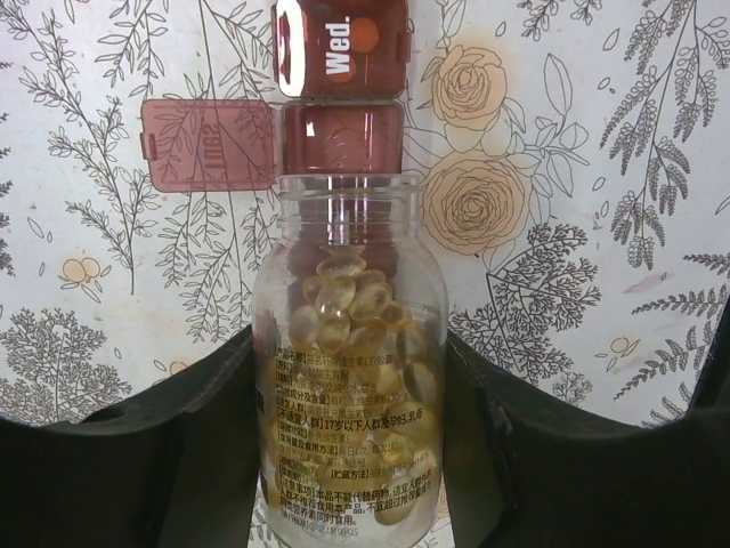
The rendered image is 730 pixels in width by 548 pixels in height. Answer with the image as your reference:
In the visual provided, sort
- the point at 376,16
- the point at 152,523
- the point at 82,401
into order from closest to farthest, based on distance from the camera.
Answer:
the point at 152,523, the point at 376,16, the point at 82,401

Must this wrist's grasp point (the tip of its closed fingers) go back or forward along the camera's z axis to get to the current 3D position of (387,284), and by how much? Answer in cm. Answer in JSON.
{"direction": "back", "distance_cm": 4.7}

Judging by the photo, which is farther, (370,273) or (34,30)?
(34,30)

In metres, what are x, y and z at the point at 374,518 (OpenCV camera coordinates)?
(0.004, 0.056, 0.103)

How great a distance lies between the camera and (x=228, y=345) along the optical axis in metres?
0.117

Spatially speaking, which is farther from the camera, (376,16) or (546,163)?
(546,163)

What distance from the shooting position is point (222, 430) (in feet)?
0.302

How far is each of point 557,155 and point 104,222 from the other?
17.5 centimetres

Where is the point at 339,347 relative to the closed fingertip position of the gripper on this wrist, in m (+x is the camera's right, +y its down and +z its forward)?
(-0.002, -0.003, -0.050)

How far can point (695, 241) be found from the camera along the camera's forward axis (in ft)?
0.560

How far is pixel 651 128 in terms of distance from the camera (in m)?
0.156

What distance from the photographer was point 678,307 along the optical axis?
7.14 inches

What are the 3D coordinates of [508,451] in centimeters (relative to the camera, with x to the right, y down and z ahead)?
(2.4, 2.8, 7.1)

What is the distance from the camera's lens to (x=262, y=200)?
17.1cm

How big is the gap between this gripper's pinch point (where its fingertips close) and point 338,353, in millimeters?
50

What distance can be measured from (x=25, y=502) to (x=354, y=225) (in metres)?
0.077

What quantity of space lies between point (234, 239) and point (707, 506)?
0.165 meters

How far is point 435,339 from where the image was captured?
0.110 metres

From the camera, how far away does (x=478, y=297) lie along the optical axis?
0.601 ft

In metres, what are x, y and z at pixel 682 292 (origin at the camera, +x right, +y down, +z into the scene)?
(0.132, 0.006, 0.179)

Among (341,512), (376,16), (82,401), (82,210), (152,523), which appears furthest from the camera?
(82,401)

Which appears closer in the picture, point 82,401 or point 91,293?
point 91,293

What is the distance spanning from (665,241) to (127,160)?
0.683 feet

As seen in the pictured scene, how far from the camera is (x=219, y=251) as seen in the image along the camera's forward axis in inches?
7.08

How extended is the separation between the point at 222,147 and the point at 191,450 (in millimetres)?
96

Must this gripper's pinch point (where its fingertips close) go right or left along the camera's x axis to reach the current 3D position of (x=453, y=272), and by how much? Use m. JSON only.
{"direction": "right", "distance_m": 0.040}

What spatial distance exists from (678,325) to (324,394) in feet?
0.542
